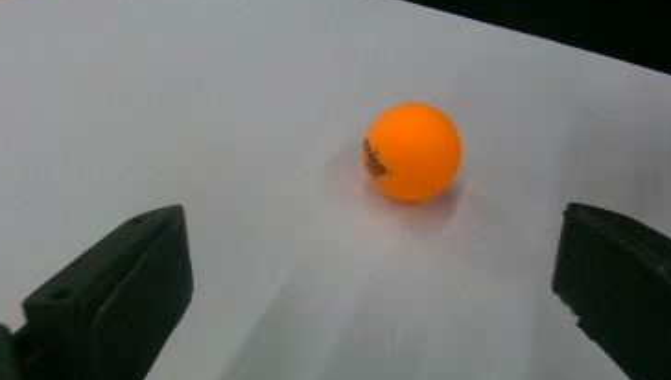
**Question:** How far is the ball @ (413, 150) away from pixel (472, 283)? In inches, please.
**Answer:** 2.2 inches

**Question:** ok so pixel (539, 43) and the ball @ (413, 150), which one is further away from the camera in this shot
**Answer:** pixel (539, 43)

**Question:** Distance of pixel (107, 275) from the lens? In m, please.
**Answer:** 0.060 metres

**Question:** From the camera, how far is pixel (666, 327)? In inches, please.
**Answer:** 2.5 inches

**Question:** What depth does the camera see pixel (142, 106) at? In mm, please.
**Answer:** 210 millimetres

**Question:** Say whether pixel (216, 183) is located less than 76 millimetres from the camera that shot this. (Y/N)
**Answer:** N

